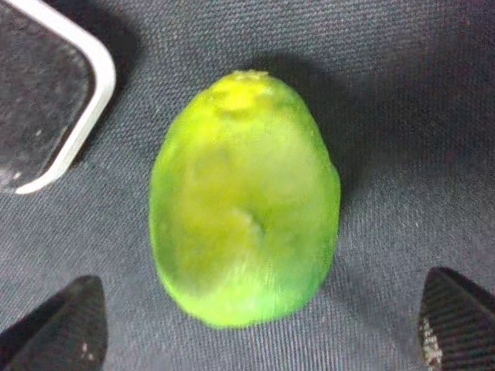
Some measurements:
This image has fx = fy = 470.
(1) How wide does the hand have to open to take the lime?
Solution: 2.3 inches
